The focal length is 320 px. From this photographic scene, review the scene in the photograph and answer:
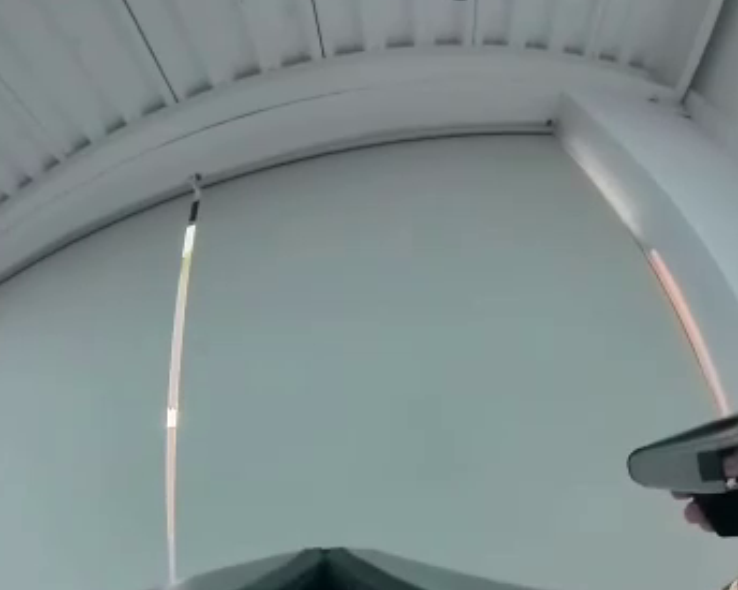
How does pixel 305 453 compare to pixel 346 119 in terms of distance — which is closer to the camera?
pixel 305 453

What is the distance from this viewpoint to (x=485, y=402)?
0.815 m

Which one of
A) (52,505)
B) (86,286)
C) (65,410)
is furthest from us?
(86,286)

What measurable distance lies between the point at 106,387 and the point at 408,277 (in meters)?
1.122

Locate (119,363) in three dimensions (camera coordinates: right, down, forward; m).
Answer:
(-0.897, 0.201, 0.945)

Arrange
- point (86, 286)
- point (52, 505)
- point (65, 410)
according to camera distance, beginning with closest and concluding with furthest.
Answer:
point (52, 505)
point (65, 410)
point (86, 286)

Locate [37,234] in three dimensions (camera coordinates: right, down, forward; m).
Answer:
(-1.888, -0.508, 1.388)

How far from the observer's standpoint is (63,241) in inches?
56.70

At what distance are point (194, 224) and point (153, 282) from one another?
0.325 m

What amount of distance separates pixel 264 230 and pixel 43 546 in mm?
1448

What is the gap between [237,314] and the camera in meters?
1.024

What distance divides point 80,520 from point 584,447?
1.540 m

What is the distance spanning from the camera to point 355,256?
1.135m

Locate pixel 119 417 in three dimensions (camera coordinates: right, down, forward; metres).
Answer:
(-0.825, 0.362, 0.821)

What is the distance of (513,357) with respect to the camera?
2.922 feet

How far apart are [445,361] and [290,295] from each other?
528mm

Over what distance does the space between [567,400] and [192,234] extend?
1484 mm

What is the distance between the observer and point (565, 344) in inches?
35.91

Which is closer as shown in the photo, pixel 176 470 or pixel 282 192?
pixel 176 470

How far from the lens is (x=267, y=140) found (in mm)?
1492

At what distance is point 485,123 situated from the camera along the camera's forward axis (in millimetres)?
1592

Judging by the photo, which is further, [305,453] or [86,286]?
[86,286]

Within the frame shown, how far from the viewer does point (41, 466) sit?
707mm
